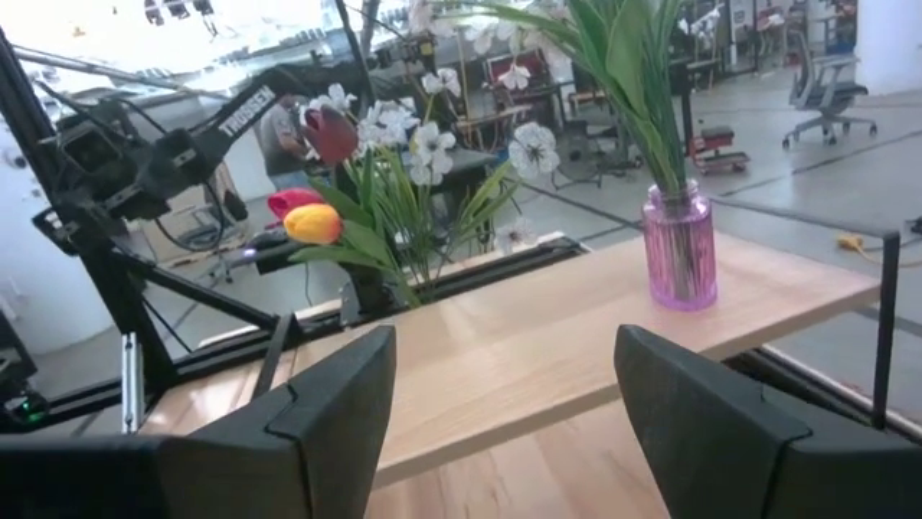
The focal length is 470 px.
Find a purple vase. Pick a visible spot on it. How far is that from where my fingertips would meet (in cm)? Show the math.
Where the fingertips would meet: at (507, 341), depth ≈ 10.9 cm
Purple vase: at (677, 214), depth ≈ 31.0 cm
Forward = object depth - fingertip depth = 31.0 - 10.9 = 20.1 cm
Right of the fingertips ≈ 13.3 cm
Down from the fingertips ≈ -5.0 cm
Total distance = √(forward² + right² + down²) = √(20.1² + 13.3² + (-5.0)²) = 24.6 cm
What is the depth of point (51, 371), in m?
3.458
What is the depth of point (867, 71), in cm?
385.4
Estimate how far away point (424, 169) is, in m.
0.414
